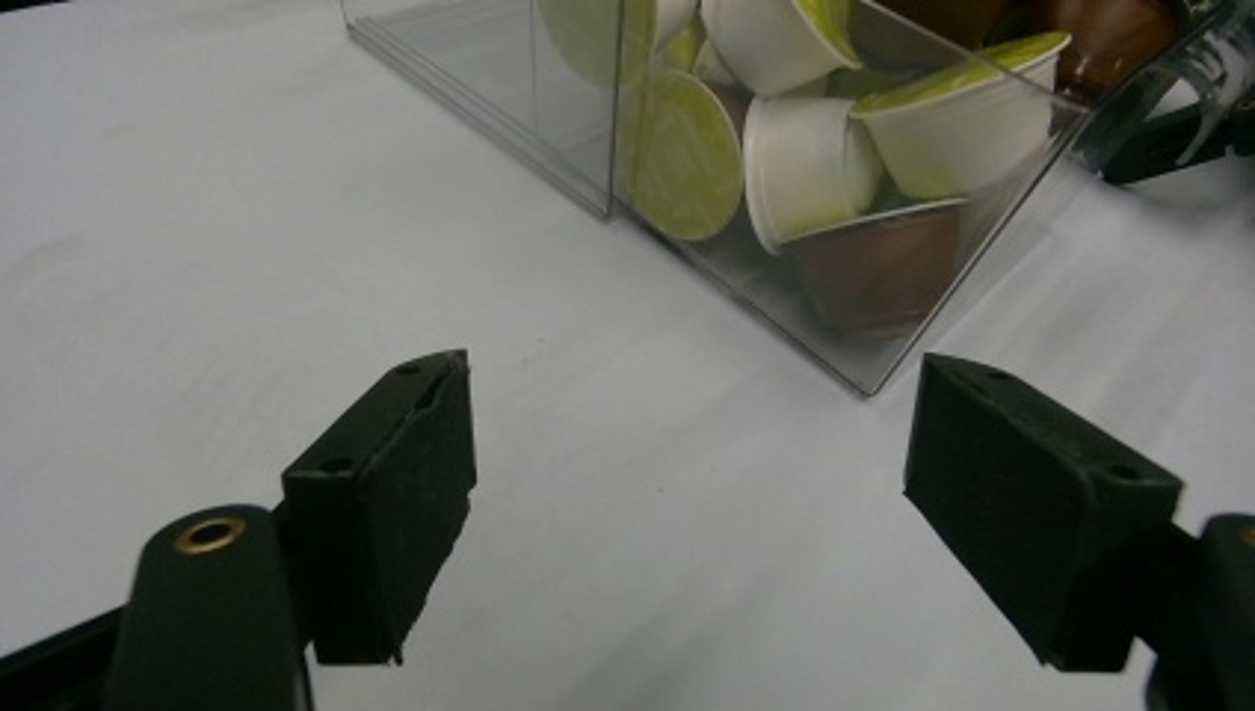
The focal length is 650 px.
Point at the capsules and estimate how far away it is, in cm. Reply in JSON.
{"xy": [806, 164], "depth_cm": 23.3}
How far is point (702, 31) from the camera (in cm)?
23.6
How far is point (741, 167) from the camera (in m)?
0.252
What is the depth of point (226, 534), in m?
0.067
